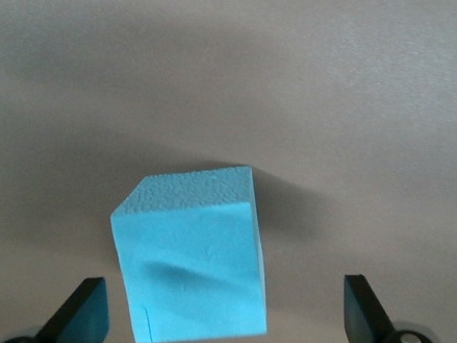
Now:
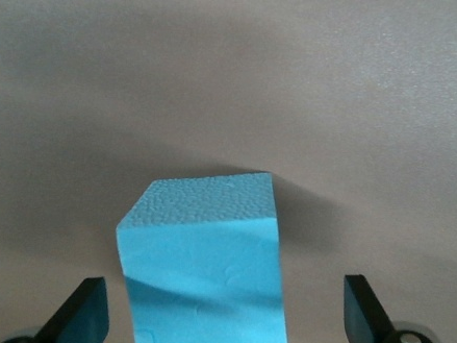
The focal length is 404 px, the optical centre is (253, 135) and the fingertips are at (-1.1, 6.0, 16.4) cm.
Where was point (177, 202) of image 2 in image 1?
[165, 193]
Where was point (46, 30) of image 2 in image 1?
[44, 44]
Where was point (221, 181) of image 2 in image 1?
[205, 175]
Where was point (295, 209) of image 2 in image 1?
[276, 199]
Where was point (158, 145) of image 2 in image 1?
[149, 144]
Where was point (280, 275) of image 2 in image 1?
[260, 256]
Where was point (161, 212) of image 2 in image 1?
[151, 201]
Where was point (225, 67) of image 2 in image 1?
[207, 72]
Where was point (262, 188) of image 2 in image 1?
[242, 178]
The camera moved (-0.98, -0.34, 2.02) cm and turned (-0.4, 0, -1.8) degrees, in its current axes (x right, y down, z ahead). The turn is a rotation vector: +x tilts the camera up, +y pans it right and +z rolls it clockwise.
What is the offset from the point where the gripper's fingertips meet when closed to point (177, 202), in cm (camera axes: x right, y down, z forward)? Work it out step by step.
Same point in image 1: (165, 193)
Lens distortion: small
Corrected for the turn = (165, 193) rotated by (0.4, 0, 1.8) degrees = (163, 187)
Shift in y = 187 - 202 = -15 px
Pixels from centre = 187 - 135 = 52 px
Depth = (focal length * move down - pixels from centre * move ahead) / shift = (404 * (-0.34) - 52 * 2.02) / (-15) = (-137.36 - 105.04) / (-15) = -242.4 / (-15) = 16.2 cm
Right of the camera = (x - centre x) * depth / focal length = (177 - 253) * 16.2 / 404 = -3.0 cm
Down from the camera = (y - centre y) * depth / focal length = (202 - 135) * 16.2 / 404 = 2.7 cm
Offset = (right, down, depth) - fingertips = (-3.0, 2.7, 16.2) - (-1.1, 6.0, 16.4) = (-1.9, -3.3, -0.2) cm
Would the fingertips close on that exact spot? no
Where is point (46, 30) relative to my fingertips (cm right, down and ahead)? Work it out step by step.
Same point in image 1: (44, 44)
Lens distortion: small
Corrected for the turn = (44, 44) rotated by (0.4, 0, 1.8) degrees = (47, 34)
Shift in y = 34 - 30 = 4 px, too small to triangulate
Estimated depth ~ 18.5 cm
Right of the camera = (x - centre x) * depth / focal length = (46 - 253) * 18.5 / 404 = -9.5 cm
Down from the camera = (y - centre y) * depth / focal length = (30 - 135) * 18.5 / 404 = -4.8 cm
Offset = (right, down, depth) - fingertips = (-9.5, -4.8, 18.5) - (-1.1, 6.0, 16.4) = (-8.4, -10.8, 2.1) cm
Would the fingertips close on that exact spot? no
